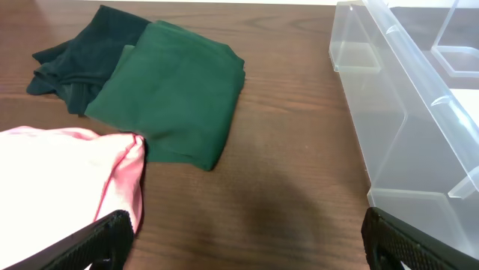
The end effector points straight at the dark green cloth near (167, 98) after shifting 72 millimetres left and 0 millimetres up.
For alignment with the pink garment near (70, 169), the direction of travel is left.
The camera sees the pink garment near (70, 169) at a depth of 201 millimetres.
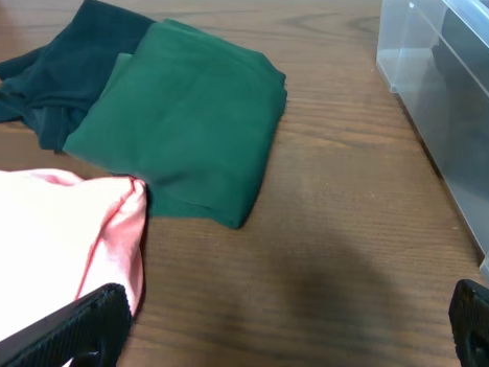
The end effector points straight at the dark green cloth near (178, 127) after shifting 72 millimetres left and 1 millimetre up.
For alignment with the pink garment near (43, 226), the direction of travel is left.
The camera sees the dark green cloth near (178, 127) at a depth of 238 millimetres.
